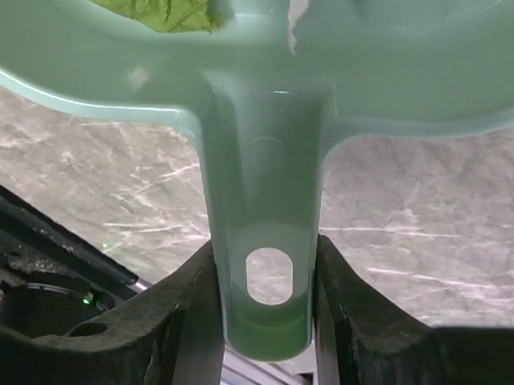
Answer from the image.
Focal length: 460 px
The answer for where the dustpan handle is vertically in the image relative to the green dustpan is down.
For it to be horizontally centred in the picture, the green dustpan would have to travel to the left.
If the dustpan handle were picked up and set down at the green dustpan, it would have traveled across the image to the right.
